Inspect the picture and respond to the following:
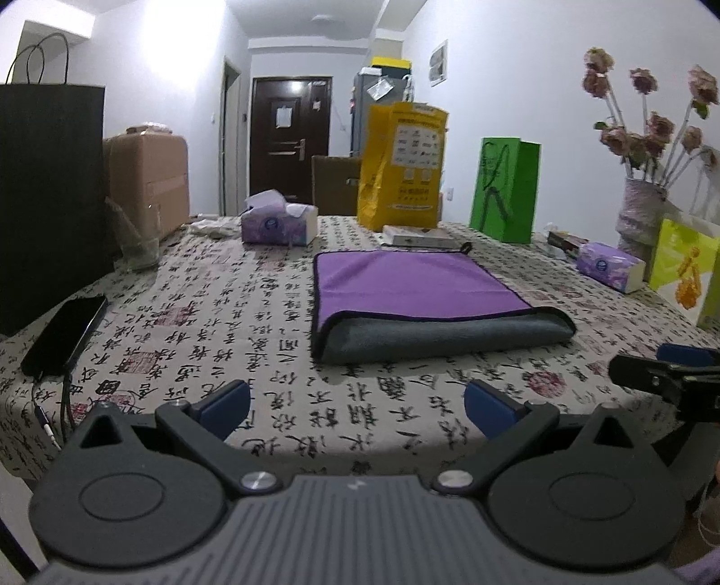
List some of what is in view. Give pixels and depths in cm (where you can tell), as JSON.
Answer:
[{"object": "black paper bag", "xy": [50, 198]}, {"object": "purple towel", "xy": [414, 284], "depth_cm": 46.0}, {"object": "yellow bag", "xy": [401, 167], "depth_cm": 68.9}, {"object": "flat box", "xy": [419, 236], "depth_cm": 64.8}, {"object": "glass", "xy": [140, 243]}, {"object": "flower vase", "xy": [639, 212], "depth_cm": 55.5}]

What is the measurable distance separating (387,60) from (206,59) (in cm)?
179.6

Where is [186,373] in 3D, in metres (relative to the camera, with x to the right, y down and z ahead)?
(-0.146, 0.062, 0.255)

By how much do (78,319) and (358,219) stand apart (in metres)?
0.67

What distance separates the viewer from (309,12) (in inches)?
109.14

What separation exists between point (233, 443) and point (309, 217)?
483 mm

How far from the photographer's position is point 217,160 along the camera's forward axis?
3155 mm

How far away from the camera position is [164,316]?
1.118ft

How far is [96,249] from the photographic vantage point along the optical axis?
41.3 centimetres

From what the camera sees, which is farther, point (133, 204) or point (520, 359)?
point (133, 204)

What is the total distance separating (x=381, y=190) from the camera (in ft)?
2.35

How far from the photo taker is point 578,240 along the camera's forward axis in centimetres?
77.4

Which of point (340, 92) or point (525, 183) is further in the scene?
point (340, 92)

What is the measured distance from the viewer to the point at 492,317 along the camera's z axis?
1.124 ft

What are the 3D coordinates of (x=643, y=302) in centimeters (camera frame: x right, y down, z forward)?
(54.3, 0.4, 46.9)

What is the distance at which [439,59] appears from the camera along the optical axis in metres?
2.02

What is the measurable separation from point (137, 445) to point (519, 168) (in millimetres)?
854
